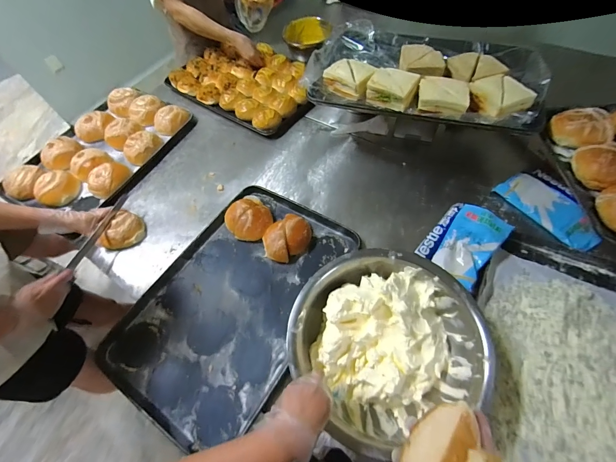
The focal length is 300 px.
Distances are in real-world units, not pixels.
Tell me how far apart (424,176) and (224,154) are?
0.671 m

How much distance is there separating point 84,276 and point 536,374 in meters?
2.148

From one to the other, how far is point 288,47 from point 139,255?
3.417 ft

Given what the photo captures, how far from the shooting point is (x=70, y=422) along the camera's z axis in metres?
1.414

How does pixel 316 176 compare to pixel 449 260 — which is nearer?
pixel 449 260

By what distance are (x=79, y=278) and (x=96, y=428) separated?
2.720 feet

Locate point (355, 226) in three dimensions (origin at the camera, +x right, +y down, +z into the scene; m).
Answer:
(0.134, -0.014, 0.835)

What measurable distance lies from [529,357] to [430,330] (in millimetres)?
218

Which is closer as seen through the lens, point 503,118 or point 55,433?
point 503,118

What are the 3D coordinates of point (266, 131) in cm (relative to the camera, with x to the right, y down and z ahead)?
(-14.6, -34.6, 102.8)

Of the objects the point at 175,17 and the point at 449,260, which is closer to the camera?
the point at 449,260

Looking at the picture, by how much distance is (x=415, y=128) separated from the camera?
0.981 metres

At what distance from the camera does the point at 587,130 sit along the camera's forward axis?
681 mm

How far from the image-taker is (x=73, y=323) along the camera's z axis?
3.020ft

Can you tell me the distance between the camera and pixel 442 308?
2.125ft

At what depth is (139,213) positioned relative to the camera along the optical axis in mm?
929

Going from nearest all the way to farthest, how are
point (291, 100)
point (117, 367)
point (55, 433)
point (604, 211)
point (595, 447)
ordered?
1. point (595, 447)
2. point (604, 211)
3. point (117, 367)
4. point (291, 100)
5. point (55, 433)

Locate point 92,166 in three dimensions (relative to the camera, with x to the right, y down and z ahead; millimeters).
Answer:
(-736, -220, 1008)

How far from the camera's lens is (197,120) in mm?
1103

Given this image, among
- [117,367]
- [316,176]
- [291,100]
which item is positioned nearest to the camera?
[117,367]

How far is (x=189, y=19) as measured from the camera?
44.16 inches

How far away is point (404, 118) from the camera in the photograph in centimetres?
98.4

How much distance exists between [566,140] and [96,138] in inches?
57.55
